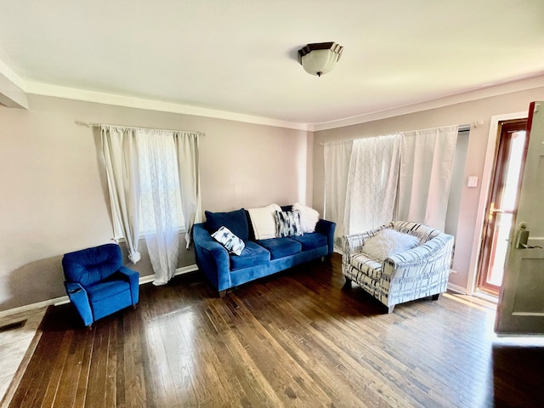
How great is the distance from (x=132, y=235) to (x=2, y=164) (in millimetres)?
1339

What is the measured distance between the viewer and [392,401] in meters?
1.46

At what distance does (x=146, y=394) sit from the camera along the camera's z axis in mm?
1521

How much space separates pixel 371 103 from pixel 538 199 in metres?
1.96

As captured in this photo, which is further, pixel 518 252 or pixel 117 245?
pixel 117 245

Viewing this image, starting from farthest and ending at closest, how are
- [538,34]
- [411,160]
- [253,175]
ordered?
[253,175], [411,160], [538,34]

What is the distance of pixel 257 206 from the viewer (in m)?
3.92

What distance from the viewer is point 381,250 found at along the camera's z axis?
2.62 metres

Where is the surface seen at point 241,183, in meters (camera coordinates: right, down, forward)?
(-0.51, -0.35, 3.69)

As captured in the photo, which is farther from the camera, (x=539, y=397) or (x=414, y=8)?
(x=539, y=397)

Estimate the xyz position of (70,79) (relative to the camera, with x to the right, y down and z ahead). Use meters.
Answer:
(-1.97, -1.22, 2.13)

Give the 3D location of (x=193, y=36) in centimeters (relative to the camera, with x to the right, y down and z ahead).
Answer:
(-53, -112, 146)

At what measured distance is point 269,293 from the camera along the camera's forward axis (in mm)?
2795

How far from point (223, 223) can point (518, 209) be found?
3.12 meters

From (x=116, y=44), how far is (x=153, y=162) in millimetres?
1485

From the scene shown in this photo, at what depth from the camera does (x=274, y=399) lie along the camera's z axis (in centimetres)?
148

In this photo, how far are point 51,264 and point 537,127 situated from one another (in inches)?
191

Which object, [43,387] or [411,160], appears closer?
[43,387]

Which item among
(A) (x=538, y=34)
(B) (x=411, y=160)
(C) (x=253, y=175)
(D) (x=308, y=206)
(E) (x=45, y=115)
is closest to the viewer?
(A) (x=538, y=34)

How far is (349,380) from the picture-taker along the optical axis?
63.7 inches

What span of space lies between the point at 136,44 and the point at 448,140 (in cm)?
335

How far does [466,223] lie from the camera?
2.65 m

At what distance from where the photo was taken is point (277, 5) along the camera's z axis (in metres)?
1.17
